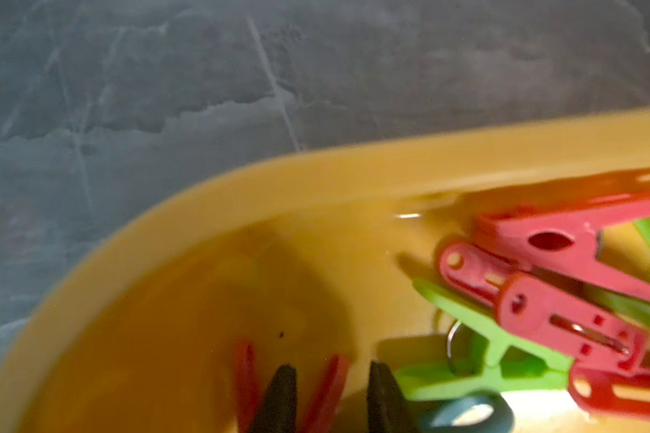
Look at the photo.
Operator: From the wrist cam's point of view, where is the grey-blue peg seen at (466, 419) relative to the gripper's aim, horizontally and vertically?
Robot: 0.035 m right and 0.014 m down, roughly.
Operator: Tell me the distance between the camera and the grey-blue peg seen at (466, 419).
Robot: About 0.101 m.
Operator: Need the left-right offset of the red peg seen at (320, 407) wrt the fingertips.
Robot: It comes to 0.005 m left.
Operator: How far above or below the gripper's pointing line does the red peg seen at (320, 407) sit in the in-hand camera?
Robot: Estimate: 0.006 m down.
